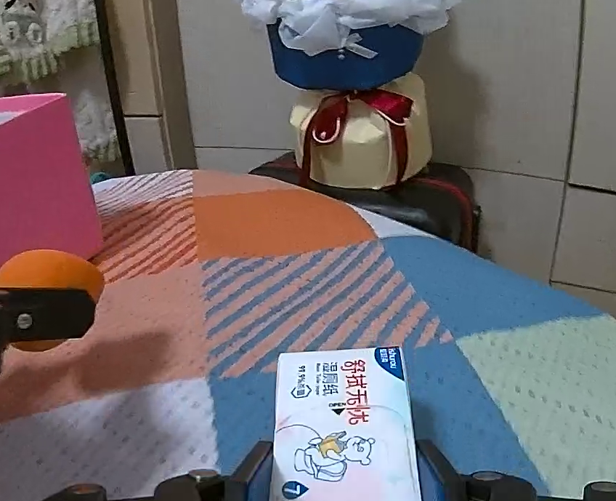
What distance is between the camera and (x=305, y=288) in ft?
1.001

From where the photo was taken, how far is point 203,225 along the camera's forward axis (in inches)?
15.08

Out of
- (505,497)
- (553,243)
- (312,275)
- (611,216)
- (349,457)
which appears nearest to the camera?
(505,497)

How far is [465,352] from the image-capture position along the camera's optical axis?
0.250 meters

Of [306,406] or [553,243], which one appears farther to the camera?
[553,243]

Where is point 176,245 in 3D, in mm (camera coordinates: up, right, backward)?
(5, -88, -357)

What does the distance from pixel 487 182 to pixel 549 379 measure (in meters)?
0.683

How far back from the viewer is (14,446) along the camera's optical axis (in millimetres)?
201

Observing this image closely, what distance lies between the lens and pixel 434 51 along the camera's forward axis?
31.52 inches

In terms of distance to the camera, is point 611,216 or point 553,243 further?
point 553,243

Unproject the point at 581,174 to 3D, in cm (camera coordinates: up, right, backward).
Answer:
(13.4, 43.4, -78.8)

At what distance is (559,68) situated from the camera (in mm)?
729

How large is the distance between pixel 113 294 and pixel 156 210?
118 millimetres

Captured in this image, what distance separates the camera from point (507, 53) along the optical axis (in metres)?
0.753

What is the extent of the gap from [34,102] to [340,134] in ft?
1.452

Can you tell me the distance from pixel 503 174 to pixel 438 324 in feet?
2.133

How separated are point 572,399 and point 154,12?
116.6cm

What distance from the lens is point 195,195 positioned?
1.450 feet

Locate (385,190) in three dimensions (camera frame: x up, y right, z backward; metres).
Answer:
(0.084, 0.105, -0.740)

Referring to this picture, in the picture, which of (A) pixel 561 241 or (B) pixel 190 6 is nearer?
(A) pixel 561 241

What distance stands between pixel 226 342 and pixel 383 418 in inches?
5.32

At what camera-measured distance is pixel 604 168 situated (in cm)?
76.5

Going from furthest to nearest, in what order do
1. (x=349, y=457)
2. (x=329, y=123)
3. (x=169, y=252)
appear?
(x=329, y=123) > (x=169, y=252) > (x=349, y=457)
